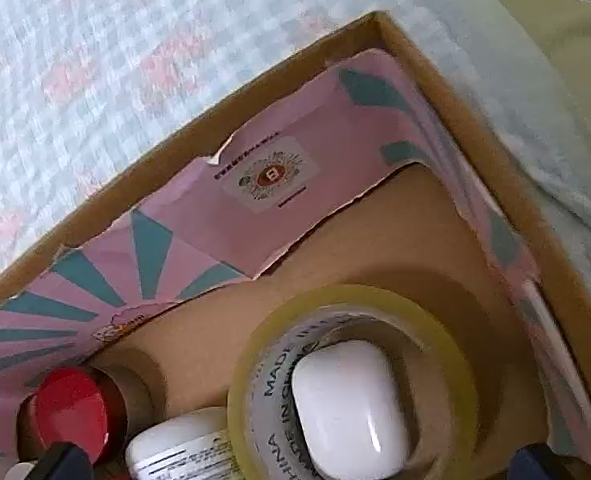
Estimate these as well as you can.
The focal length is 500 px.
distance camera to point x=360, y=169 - 7.7 inches
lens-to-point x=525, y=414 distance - 6.7 inches
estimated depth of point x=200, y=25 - 11.3 inches
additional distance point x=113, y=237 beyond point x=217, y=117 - 0.9 inches
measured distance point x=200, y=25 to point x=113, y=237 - 7.2 inches
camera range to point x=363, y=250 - 8.4 inches
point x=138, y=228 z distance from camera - 6.4 inches
